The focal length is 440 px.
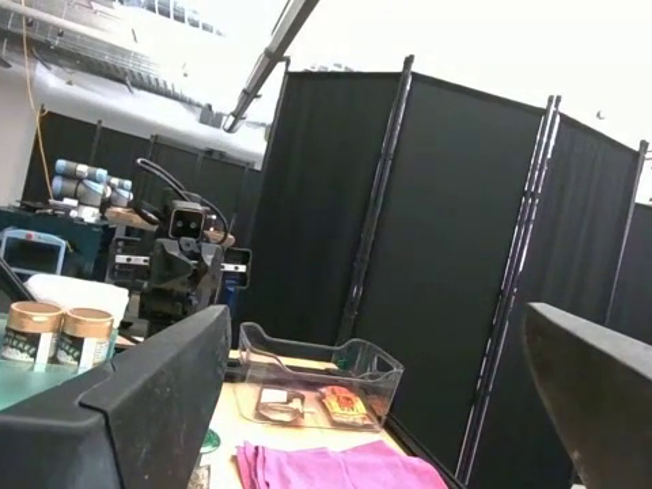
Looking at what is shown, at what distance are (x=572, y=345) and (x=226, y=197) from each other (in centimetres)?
507.2

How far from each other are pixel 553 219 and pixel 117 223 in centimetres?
235.4

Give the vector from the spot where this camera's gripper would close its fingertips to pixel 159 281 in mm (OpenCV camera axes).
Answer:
(-222, 28, 452)

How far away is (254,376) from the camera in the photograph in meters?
0.65

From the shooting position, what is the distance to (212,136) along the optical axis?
489.7 centimetres

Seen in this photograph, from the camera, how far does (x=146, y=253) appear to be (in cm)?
58.5

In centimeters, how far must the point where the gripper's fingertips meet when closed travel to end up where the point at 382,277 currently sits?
144.3

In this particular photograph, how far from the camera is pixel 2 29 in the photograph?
4.39 metres

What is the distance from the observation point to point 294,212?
1.69 m

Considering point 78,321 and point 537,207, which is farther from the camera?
point 537,207

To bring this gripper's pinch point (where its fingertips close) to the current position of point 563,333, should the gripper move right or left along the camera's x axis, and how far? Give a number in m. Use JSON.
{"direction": "right", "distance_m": 0.036}

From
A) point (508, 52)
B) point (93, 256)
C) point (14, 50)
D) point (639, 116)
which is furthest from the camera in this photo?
point (14, 50)

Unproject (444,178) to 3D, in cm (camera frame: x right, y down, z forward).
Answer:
(41.3, -22.8, 152.9)

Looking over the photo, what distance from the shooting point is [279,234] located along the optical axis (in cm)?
171.0

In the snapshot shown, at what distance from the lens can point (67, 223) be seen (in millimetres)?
2489

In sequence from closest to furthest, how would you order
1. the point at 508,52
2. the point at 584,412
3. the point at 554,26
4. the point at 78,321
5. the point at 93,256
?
1. the point at 584,412
2. the point at 78,321
3. the point at 93,256
4. the point at 554,26
5. the point at 508,52

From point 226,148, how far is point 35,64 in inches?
80.93

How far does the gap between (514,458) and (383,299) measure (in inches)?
32.29

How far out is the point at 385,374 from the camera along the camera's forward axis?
2.246 ft

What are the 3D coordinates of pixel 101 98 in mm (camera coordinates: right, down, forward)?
(-2368, -1539, 4651)

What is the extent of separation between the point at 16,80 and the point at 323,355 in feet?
16.82

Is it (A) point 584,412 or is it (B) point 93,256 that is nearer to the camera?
(A) point 584,412

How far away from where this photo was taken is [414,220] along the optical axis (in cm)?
153.1

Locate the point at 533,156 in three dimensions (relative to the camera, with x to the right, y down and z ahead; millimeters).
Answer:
(730, -309, 1545)

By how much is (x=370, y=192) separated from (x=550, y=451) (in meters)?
1.24

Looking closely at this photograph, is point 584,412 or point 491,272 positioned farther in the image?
point 491,272

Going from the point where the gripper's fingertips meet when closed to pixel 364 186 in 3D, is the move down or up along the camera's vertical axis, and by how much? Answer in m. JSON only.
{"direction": "up", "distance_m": 0.222}
